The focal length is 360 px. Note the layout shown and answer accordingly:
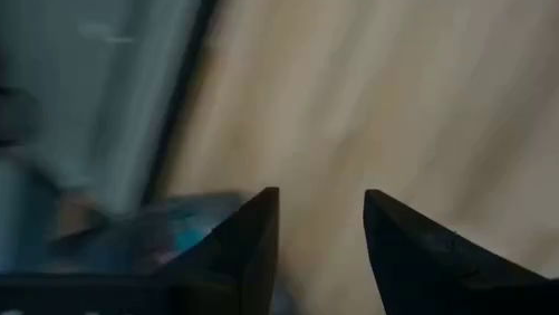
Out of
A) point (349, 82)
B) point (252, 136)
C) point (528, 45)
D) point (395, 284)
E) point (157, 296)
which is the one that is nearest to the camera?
point (157, 296)

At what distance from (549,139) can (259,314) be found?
0.788 ft

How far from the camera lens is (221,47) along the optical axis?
1.072 ft

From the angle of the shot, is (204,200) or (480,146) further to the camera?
(204,200)

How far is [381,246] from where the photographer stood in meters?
0.09

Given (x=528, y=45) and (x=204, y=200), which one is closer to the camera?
(x=528, y=45)

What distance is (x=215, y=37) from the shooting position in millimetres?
329

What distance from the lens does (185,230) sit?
10.63 inches

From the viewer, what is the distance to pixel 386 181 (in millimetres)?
276

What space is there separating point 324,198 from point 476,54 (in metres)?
0.16

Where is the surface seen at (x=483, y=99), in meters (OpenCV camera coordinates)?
(0.141, -0.040, 0.241)

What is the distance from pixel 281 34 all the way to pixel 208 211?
0.514 ft

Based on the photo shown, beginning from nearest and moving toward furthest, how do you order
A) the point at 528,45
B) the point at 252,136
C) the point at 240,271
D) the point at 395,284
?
the point at 240,271
the point at 395,284
the point at 528,45
the point at 252,136

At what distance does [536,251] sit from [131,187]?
1.149ft

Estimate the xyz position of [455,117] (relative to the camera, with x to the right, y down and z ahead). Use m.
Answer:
(0.125, -0.028, 0.250)

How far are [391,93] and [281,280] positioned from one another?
186mm

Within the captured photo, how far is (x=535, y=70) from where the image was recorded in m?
0.23

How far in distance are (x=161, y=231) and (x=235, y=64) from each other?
15.5 centimetres

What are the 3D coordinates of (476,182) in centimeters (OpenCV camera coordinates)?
(13.9, 1.8, 24.9)

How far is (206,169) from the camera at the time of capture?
346 mm

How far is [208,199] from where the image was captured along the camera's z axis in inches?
11.43

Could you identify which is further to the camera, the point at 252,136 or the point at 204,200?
the point at 252,136

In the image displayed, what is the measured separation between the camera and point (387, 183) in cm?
27.6
